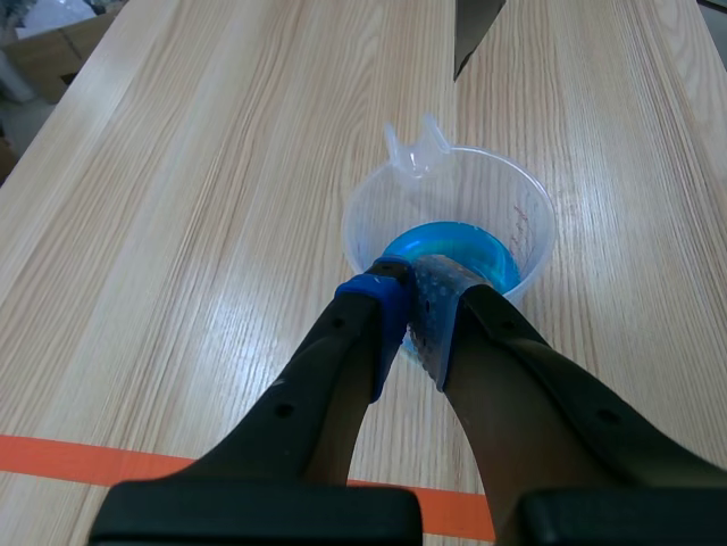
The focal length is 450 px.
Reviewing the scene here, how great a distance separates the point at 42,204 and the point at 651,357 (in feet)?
1.507

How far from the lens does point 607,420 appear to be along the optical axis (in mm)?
66

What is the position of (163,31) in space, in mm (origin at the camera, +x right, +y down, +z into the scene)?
(-227, -278, 491)

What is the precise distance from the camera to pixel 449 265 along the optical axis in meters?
0.119

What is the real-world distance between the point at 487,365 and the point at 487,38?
399mm

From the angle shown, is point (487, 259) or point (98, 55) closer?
point (487, 259)

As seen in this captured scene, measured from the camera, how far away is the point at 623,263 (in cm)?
26.9

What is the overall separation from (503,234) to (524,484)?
181mm

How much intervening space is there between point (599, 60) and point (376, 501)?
0.423 m

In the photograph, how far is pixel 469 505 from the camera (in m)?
0.215

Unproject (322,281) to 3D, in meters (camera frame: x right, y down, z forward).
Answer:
(-0.030, 0.000, 0.293)

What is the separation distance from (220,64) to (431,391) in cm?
38.3

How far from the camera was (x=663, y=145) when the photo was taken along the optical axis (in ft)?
1.016

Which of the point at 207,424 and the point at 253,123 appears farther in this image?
the point at 253,123

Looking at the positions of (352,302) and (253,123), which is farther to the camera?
(253,123)

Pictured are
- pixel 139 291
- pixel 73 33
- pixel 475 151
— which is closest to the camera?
pixel 475 151

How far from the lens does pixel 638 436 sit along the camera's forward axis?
6.3 cm

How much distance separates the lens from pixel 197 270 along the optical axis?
0.313 meters

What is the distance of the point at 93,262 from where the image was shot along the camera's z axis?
33.1cm

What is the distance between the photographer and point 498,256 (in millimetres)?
247

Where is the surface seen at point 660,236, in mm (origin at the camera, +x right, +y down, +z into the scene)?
(182, -28, 274)

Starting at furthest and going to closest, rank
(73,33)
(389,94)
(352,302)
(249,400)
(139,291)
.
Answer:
(73,33)
(389,94)
(139,291)
(249,400)
(352,302)

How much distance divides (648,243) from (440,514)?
0.202m
